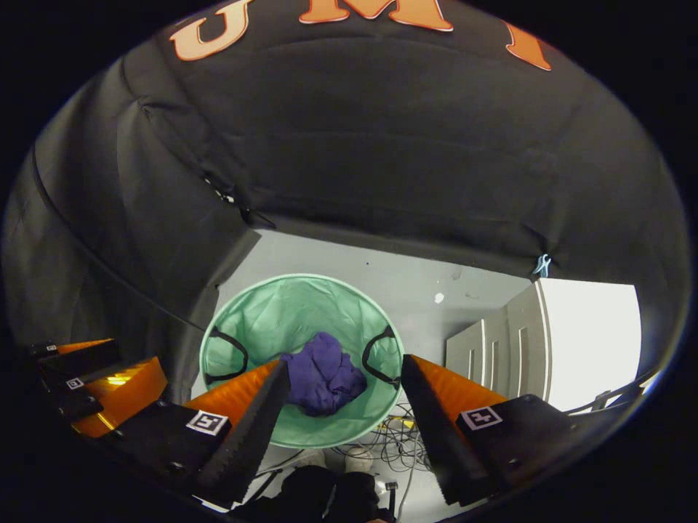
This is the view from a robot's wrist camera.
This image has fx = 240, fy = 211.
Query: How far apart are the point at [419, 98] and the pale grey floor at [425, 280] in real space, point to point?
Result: 0.796 metres.
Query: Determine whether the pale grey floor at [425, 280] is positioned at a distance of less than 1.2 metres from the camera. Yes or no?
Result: Yes.
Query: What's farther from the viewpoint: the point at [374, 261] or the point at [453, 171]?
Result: The point at [374, 261].
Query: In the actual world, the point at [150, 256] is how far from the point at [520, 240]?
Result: 1.520 metres.
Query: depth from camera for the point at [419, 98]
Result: 0.433 metres.
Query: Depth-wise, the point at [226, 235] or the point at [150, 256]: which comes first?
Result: The point at [150, 256].
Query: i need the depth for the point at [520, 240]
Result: 0.804 metres.
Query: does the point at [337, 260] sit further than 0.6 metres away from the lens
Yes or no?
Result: Yes.
